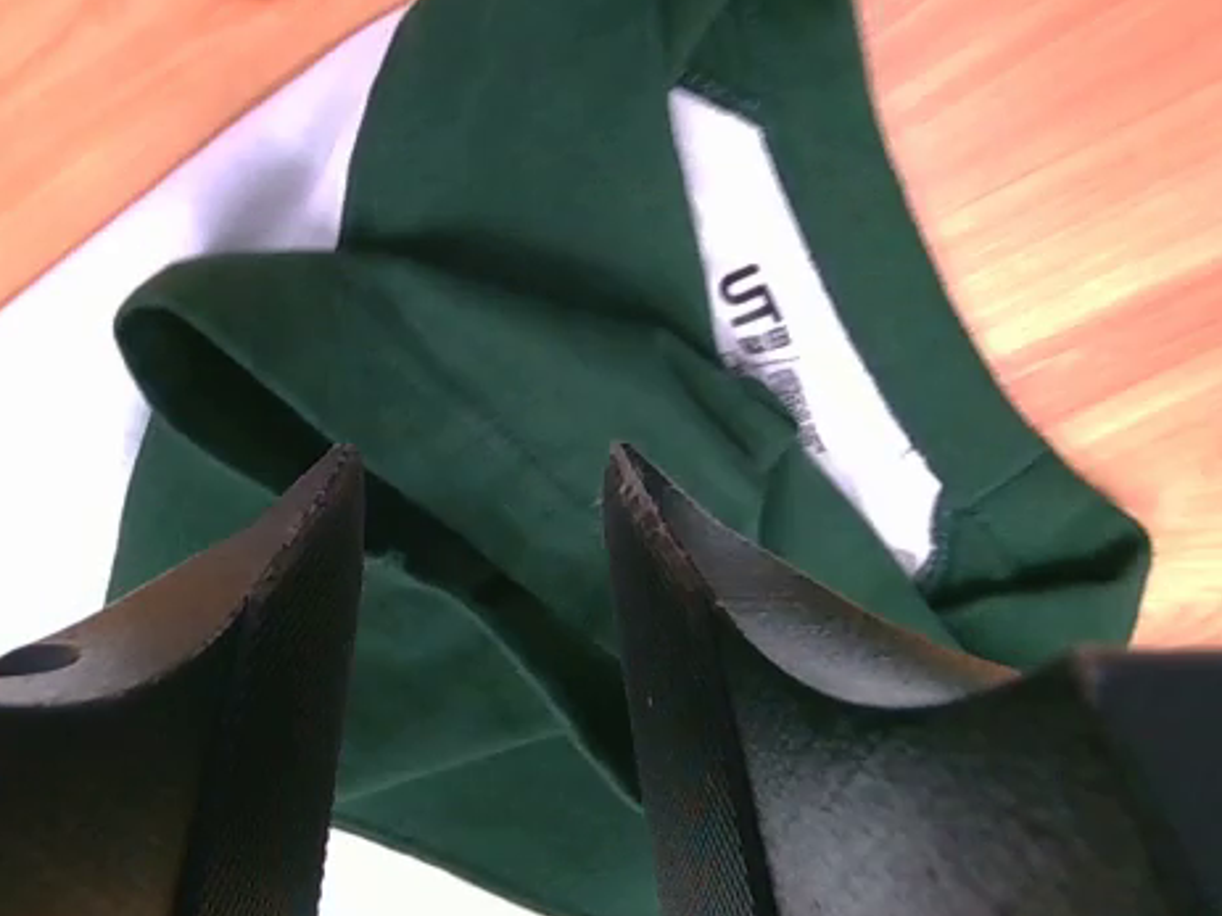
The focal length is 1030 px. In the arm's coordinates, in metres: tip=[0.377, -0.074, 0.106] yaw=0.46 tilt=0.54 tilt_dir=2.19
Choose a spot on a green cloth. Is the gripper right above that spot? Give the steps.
Green cloth: pixel (500, 323)
Spot straight below the gripper: (516, 335)
Gap right in the picture ~ -0.003 m
Gap up in the picture ~ 0.003 m
Picture right, in the arm's axes = (cos(yaw), sin(yaw)) = (cos(0.46), sin(0.46)) = (0.896, 0.444)
Picture up, in the arm's axes = (-sin(yaw), cos(yaw)) = (-0.444, 0.896)
Move = gap right * picture right + gap up * picture up = -0.003 * (0.896, 0.444) + 0.003 * (-0.444, 0.896) = (-0.004, 0.001) m
Goal = tip + move = (0.377, -0.074) + (-0.004, 0.001) = (0.373, -0.073) m
Length of the move = sqrt((-0.004)**2 + 0.001**2) = 0.004 m
Lined up (within 0.02 m)? 0.004 < 0.02, so yes
